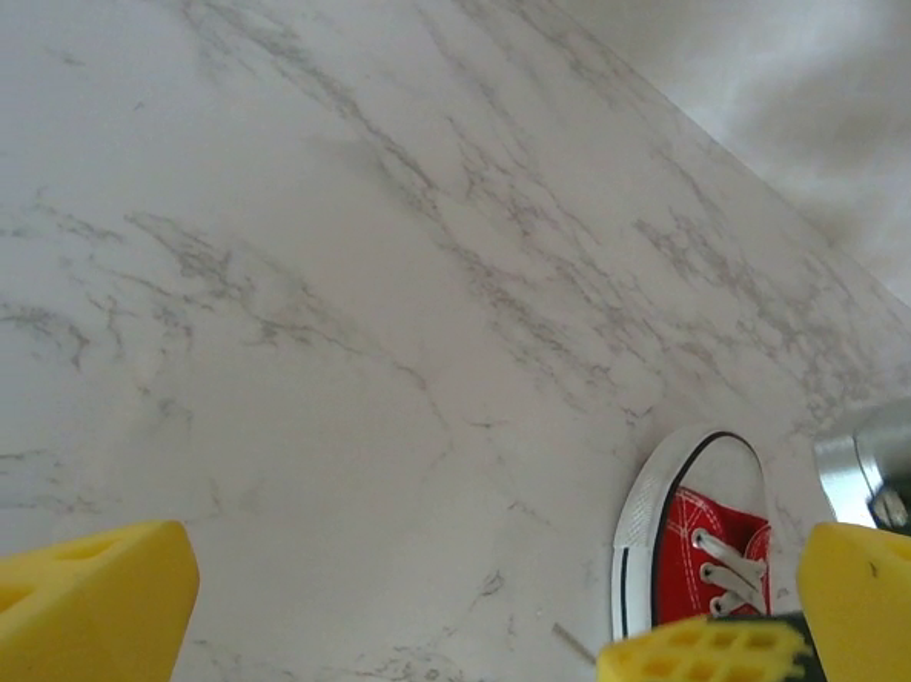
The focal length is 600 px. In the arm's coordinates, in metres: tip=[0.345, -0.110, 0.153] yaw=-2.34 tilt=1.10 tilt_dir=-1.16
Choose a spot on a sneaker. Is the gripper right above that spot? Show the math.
Sneaker: pixel (692, 536)
Going straight down, the gripper lands at: (238, 601)
Gap right in the picture ≈ 0.197 m
Gap up in the picture ≈ 0.039 m
Picture right, in the arm's axes = (cos(yaw), sin(yaw)) = (cos(-2.34), sin(-2.34)) = (-0.696, -0.718)
Picture up, in the arm's axes = (-sin(yaw), cos(yaw)) = (0.718, -0.696)
Move = gap right * picture right + gap up * picture up = 0.197 * (-0.696, -0.718) + 0.039 * (0.718, -0.696) = (-0.109, -0.169) m
Goal = tip + move = (0.345, -0.110) + (-0.109, -0.169) = (0.236, -0.279) m
Distance to move = sqrt((-0.109)^2 + (-0.169)^2) = 0.201 m
Lined up (within 0.02 m)? 0.201 >= 0.02, so no
